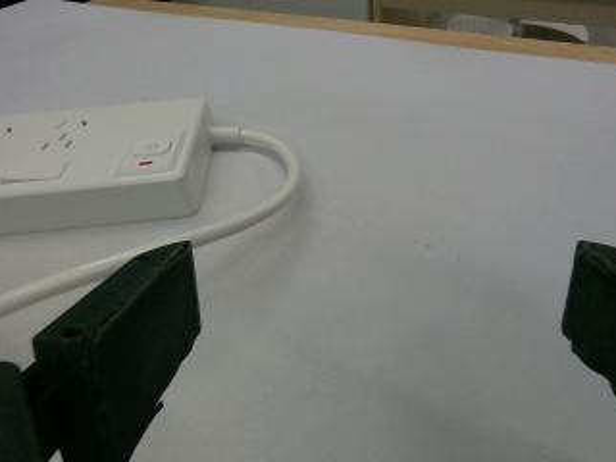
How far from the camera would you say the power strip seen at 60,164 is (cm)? 22.4
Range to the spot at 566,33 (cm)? 160.3
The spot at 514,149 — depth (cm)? 23.4
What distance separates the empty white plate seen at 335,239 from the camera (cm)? No empty white plate in this image
